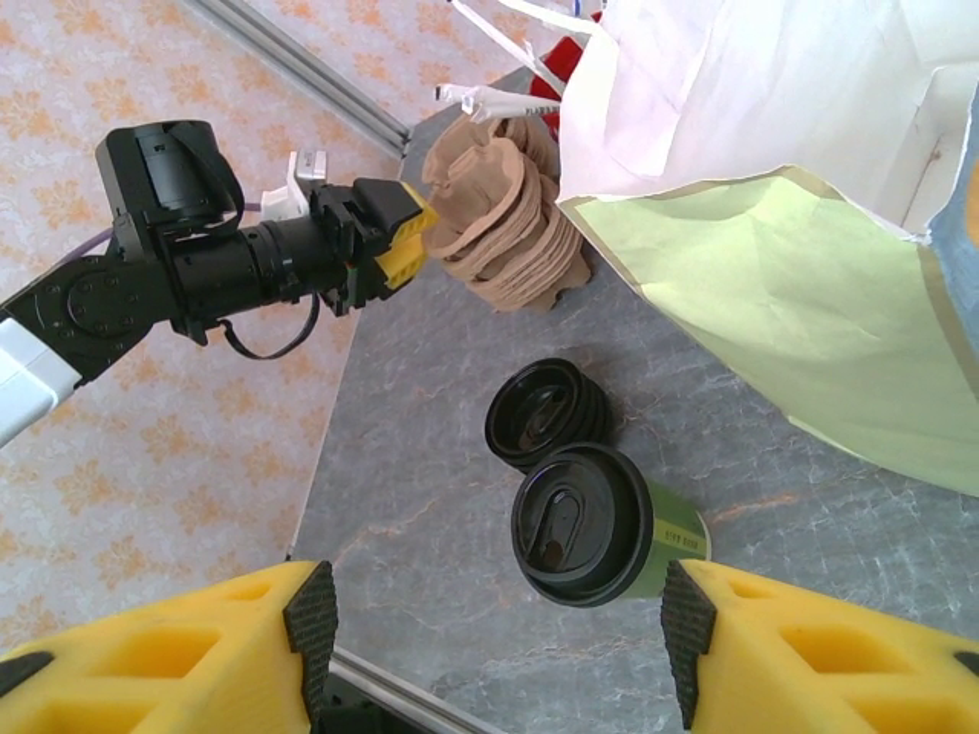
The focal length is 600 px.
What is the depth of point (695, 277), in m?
0.194
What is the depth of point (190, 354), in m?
0.733
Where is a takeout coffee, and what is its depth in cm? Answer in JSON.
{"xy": [589, 528], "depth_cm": 30.9}
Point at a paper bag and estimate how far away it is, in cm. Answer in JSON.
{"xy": [796, 306], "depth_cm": 17.1}
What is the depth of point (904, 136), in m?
0.340
